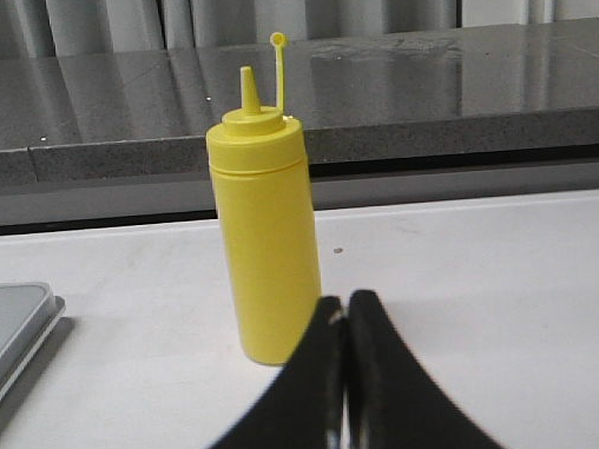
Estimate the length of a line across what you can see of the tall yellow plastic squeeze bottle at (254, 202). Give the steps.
Actual size ~ 5.9 cm
Endpoints: (217, 209), (310, 192)
Size in the image = sqrt((310 - 217)**2 + (209 - 192)**2) = 95 px
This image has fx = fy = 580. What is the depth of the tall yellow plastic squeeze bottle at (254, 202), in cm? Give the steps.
Depth = focal length * actual size / size in the image = 580 * 5.9 / 95 = 36.0 cm
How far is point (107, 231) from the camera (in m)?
0.61
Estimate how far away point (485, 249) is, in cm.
50.5
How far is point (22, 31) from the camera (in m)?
1.14
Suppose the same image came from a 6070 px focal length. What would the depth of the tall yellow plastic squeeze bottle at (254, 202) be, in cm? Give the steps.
Depth = focal length * actual size / size in the image = 6070 * 5.9 / 95 = 377.0 cm
